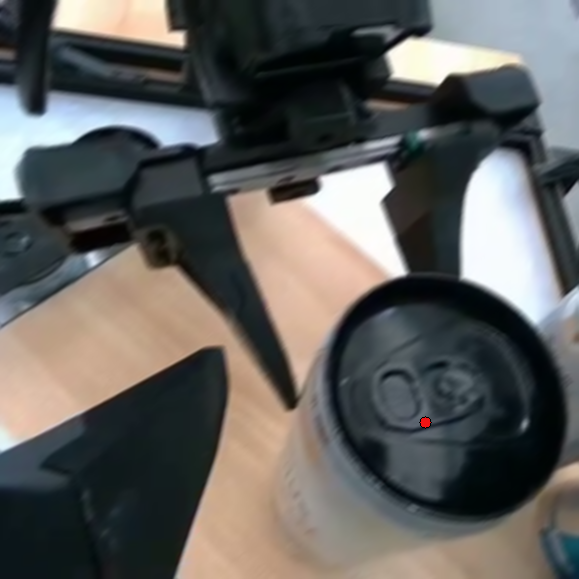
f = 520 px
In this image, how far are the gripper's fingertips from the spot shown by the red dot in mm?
10

